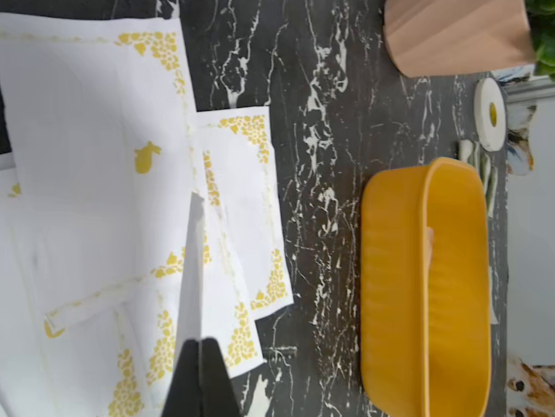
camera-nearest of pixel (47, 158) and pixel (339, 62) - Pixel (47, 158).
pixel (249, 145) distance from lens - 24.3cm.
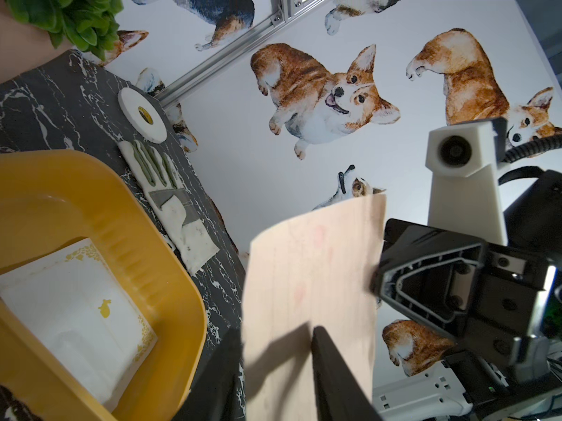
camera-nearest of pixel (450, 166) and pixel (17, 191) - Pixel (450, 166).
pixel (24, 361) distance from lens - 14.6cm.
